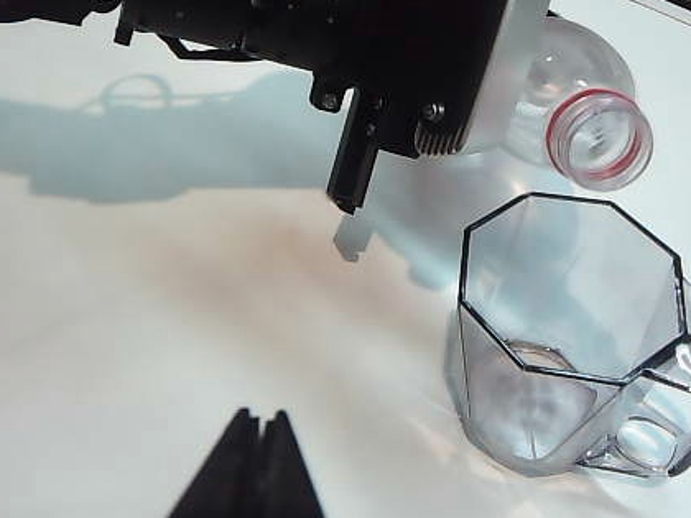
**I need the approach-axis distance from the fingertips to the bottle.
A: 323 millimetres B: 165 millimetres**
B

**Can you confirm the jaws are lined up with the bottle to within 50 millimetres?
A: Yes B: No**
B

